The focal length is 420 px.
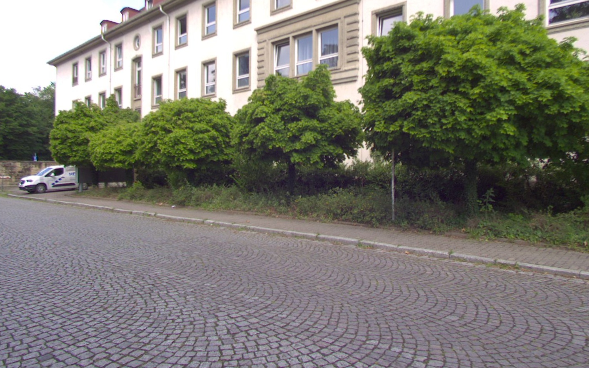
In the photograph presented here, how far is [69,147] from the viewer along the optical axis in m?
23.0

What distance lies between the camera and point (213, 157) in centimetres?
1676

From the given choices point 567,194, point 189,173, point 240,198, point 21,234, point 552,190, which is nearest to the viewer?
point 21,234

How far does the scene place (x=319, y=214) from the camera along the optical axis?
1226 cm

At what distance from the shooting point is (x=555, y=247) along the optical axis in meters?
8.07

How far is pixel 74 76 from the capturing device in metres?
38.3

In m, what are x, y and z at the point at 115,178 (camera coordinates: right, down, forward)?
(-11.76, -0.36, 27.05)

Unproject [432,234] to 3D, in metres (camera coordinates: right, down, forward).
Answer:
(3.15, 1.12, 9.62)

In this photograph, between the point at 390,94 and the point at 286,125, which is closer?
the point at 390,94

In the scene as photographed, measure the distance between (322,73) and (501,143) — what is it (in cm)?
577

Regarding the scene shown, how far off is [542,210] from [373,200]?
14.7 ft

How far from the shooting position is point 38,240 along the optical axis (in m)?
8.65

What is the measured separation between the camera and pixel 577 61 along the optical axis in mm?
8126

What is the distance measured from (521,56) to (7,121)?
279 ft

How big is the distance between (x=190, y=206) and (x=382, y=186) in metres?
7.44

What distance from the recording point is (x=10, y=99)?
245ft

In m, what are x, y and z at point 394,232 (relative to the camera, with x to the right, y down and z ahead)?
(2.37, 1.11, 10.00)

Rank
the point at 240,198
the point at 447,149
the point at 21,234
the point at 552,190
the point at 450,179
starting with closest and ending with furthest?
the point at 447,149, the point at 21,234, the point at 552,190, the point at 450,179, the point at 240,198

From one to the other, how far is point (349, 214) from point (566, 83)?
5.76m

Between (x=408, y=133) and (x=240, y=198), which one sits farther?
(x=240, y=198)

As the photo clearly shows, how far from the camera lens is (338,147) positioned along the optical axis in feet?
41.0

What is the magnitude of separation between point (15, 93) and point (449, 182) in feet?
286

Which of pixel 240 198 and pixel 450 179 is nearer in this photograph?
pixel 450 179
